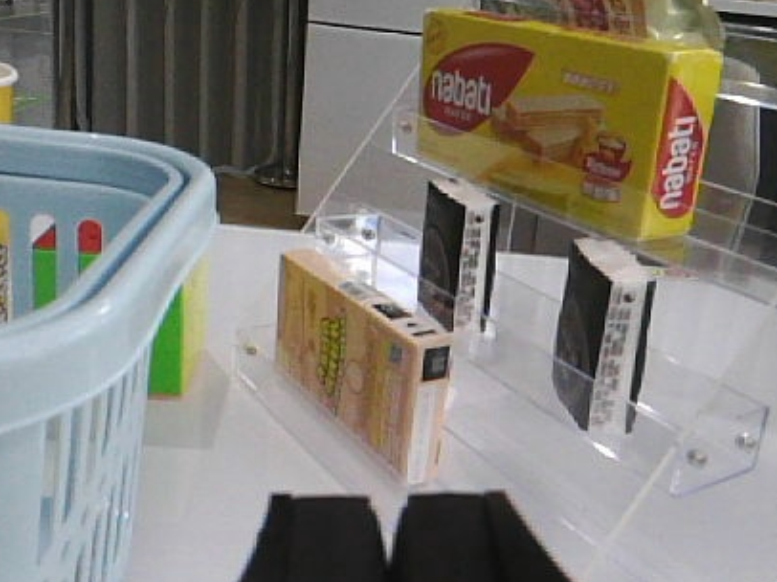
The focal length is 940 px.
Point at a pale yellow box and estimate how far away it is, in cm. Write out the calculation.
Pixel: (571, 119)
Opposite edges: (547, 208), (575, 28)
Apparent size = sqrt((575 - 547)^2 + (208 - 28)^2) = 182 px
Physical size ≈ 9.3 cm
Distance from the camera = focal length * physical size / apparent size = 940 * 9.3 / 182 = 48.0 cm
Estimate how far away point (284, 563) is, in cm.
9.9
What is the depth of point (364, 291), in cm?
52.7
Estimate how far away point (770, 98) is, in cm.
45.0
